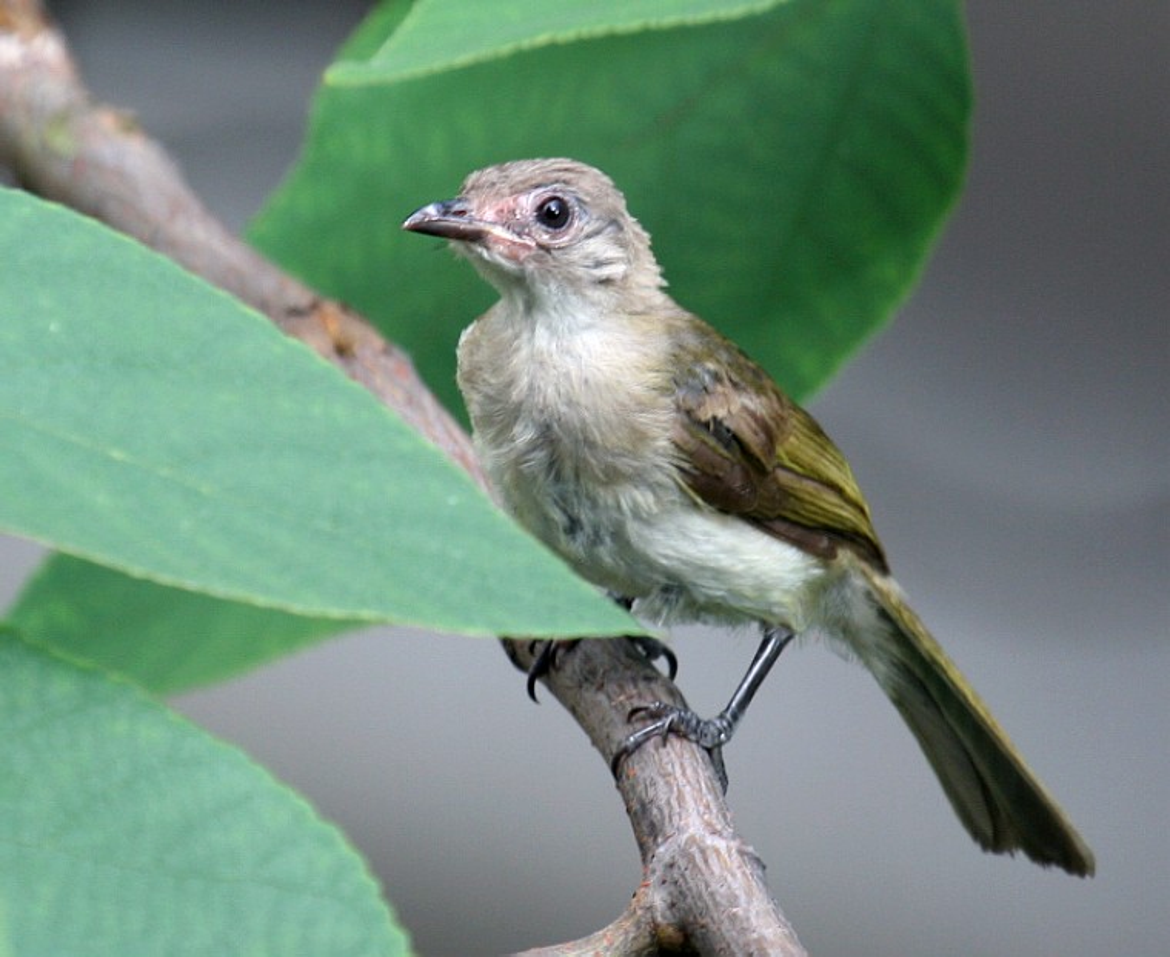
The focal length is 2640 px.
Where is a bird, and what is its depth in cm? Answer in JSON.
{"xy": [699, 479], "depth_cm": 45.1}
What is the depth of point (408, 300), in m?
0.451
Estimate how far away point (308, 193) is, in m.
0.431
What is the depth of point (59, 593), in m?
0.408
